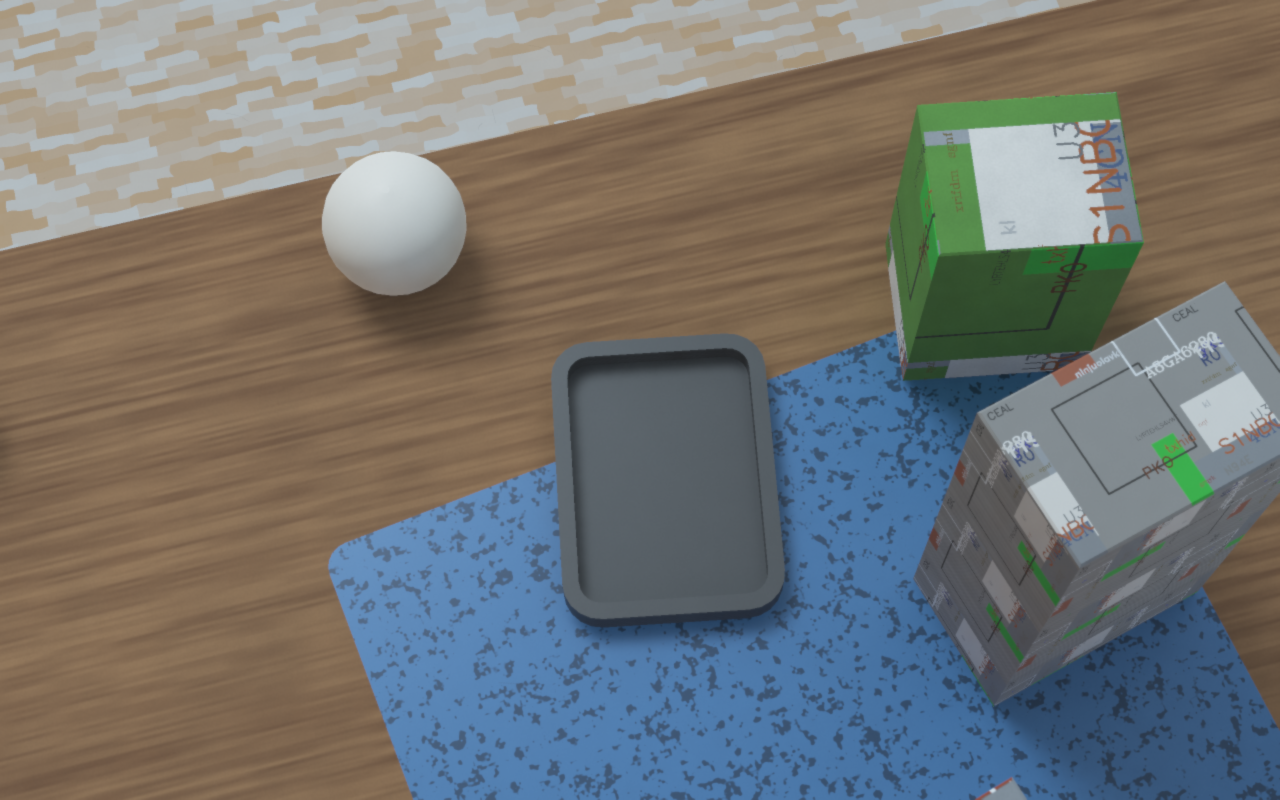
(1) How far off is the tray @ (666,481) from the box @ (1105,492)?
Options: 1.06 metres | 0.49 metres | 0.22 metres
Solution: 0.22 metres
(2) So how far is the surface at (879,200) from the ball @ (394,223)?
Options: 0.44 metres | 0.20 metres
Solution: 0.20 metres
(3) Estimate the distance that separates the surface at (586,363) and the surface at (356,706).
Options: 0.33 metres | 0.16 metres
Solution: 0.16 metres
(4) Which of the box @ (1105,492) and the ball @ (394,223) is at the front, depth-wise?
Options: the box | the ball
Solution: the box
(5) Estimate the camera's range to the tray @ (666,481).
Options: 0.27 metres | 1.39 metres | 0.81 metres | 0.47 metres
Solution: 0.81 metres
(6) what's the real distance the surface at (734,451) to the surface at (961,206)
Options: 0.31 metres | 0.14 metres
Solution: 0.14 metres
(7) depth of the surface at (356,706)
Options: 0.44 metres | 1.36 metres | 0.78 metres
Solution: 0.78 metres
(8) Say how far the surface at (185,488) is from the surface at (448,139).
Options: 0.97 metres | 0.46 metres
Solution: 0.97 metres
